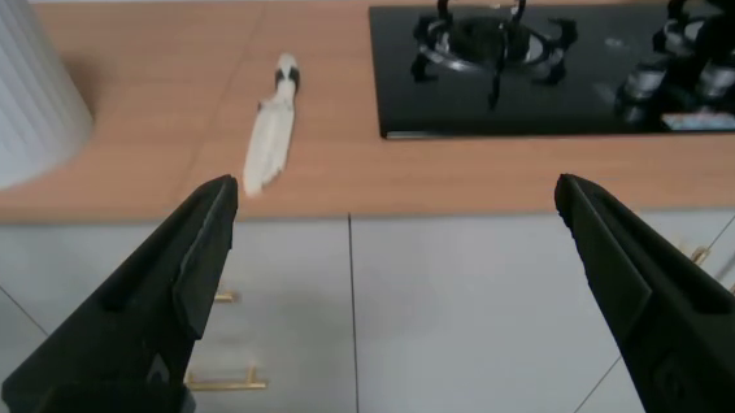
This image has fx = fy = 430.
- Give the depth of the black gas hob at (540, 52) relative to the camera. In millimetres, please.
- ~593 mm.
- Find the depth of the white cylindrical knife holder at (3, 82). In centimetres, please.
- ~35.1 cm.
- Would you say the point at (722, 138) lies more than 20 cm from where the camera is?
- Yes.
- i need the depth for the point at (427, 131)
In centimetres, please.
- ~46.7 cm.
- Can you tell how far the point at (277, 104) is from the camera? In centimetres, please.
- ~48.0 cm.
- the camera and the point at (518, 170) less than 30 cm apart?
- No.
